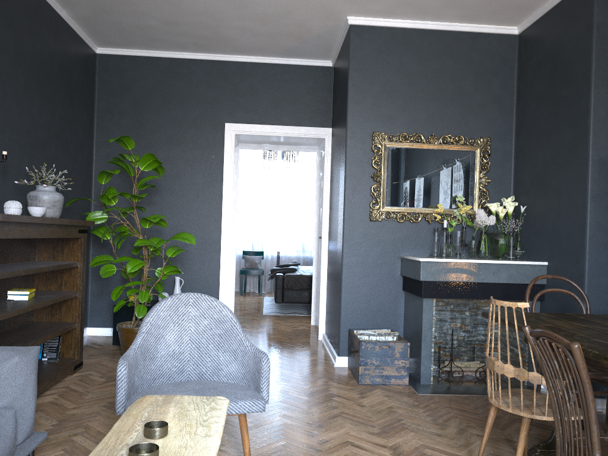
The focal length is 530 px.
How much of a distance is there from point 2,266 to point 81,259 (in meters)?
0.71

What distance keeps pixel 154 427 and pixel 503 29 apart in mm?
4487

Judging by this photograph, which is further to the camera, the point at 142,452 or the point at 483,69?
the point at 483,69

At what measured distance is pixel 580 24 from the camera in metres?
3.71

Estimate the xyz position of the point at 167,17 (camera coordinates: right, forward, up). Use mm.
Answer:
(-1205, 4656, 1936)

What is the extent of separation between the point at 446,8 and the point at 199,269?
342 centimetres

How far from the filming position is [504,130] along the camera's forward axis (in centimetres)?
464

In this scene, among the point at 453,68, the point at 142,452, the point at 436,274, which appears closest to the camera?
the point at 142,452

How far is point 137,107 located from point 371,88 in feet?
8.32

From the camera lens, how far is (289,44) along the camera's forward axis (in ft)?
17.1

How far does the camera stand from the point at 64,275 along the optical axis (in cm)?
414

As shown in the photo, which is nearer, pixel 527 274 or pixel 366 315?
pixel 527 274

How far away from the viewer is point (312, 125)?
5664 millimetres

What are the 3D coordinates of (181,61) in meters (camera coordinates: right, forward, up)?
(-1.30, 5.57, 1.85)

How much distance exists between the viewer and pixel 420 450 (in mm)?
2760

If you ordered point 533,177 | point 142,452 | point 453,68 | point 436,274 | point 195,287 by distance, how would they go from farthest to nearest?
1. point 195,287
2. point 453,68
3. point 533,177
4. point 436,274
5. point 142,452

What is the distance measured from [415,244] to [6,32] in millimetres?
3507

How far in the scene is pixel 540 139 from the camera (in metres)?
4.20

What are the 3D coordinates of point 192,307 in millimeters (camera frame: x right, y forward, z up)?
(-538, 2530, -341)

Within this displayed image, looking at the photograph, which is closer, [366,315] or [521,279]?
[521,279]

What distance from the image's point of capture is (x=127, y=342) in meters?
4.35

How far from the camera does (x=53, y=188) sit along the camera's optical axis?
377cm

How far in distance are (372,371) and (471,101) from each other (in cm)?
249
